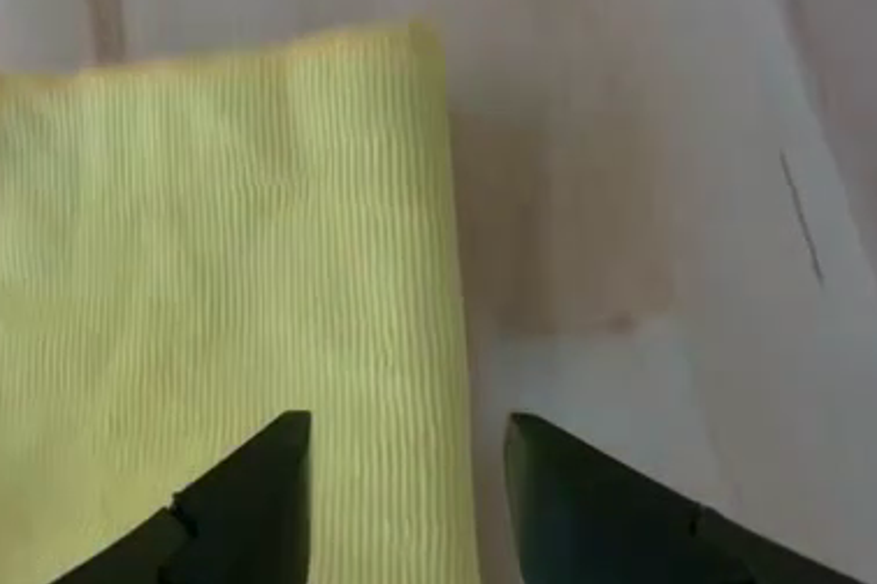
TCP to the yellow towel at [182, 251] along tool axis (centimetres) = 9
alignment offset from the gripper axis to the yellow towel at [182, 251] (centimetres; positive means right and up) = [-5, 0]
